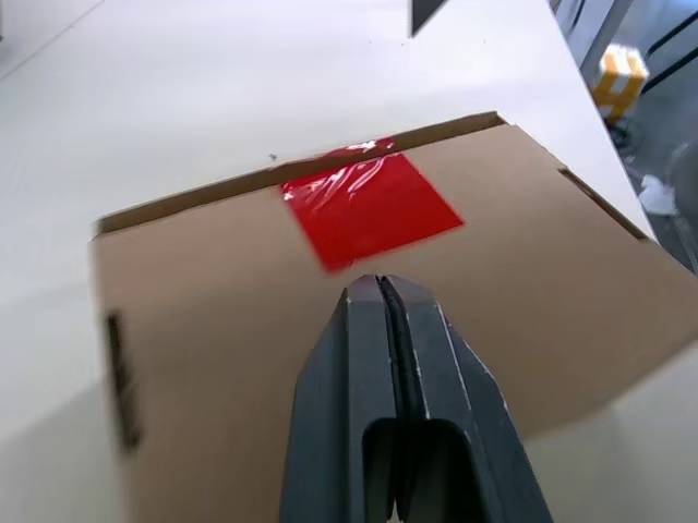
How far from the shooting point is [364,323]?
7.0 cm

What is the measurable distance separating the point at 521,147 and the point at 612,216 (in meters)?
0.039

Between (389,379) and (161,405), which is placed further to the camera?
(161,405)

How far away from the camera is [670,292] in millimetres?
115

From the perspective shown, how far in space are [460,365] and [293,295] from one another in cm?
5.3

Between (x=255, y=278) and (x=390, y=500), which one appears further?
(x=255, y=278)

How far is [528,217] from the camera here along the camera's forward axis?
13.1 centimetres

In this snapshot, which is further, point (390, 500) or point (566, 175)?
point (566, 175)

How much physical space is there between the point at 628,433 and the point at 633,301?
0.180 ft

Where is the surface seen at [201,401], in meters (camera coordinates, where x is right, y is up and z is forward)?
(-0.030, -0.028, 0.087)

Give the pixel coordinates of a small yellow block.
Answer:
(623, 74)

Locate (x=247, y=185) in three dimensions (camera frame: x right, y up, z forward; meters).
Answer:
(-0.033, 0.026, 0.142)

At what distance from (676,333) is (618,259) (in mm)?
25

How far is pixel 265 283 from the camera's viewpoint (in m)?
0.109

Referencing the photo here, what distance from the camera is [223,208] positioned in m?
0.125

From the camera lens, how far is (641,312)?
0.361 feet

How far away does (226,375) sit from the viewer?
0.090 metres

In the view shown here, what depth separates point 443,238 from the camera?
124mm
